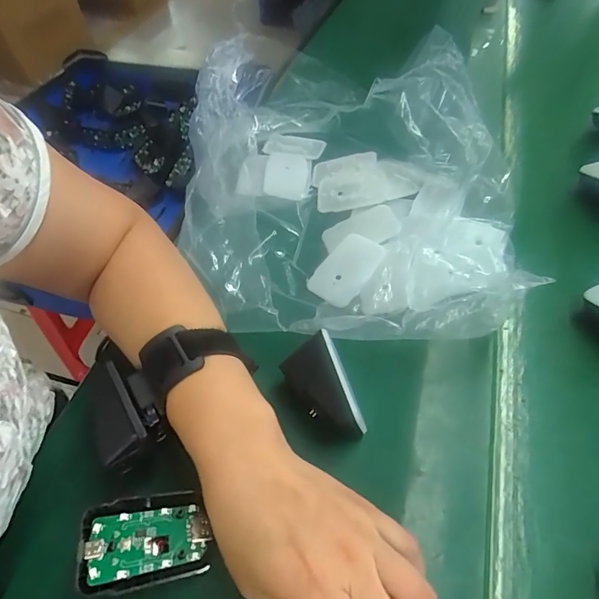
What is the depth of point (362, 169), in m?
0.284
